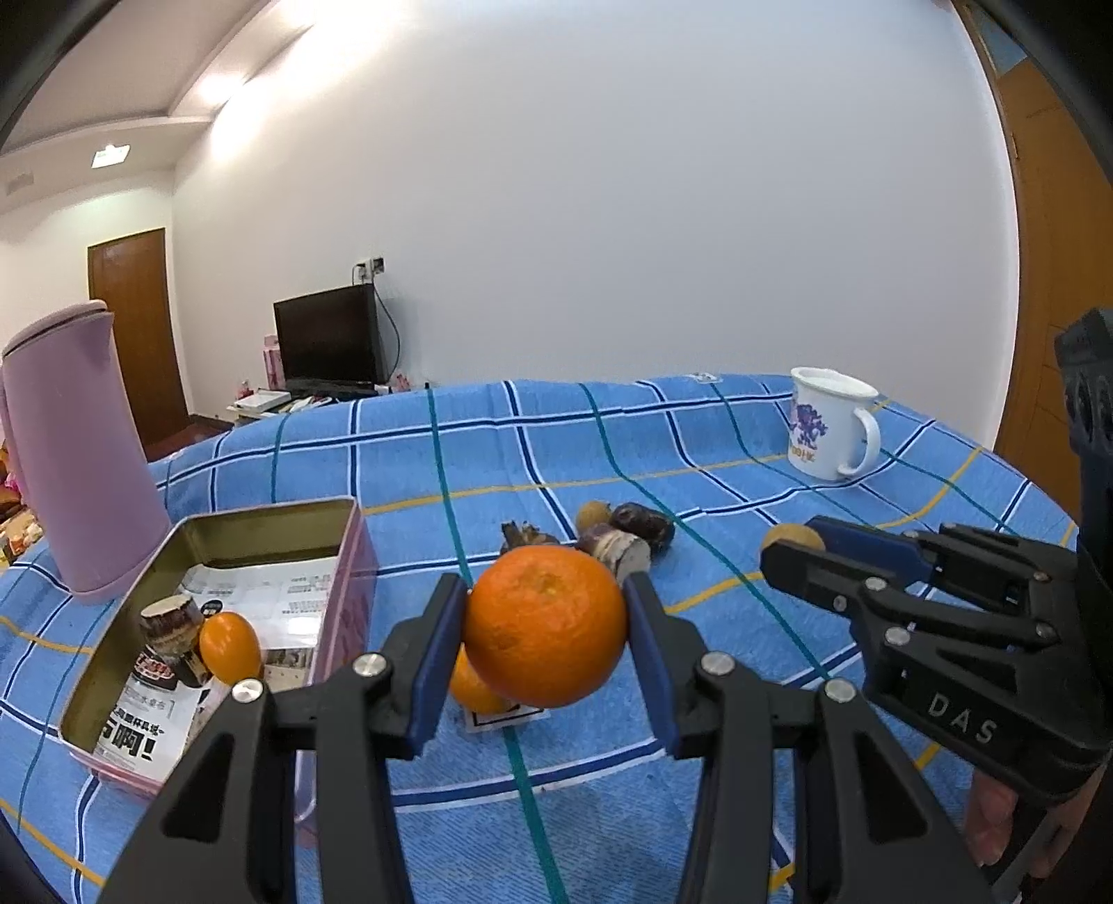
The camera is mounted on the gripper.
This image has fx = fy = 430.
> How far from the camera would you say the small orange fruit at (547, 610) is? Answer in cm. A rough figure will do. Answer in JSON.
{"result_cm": 10}
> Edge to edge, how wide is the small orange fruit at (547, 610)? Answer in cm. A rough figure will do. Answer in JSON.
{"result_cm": 4}
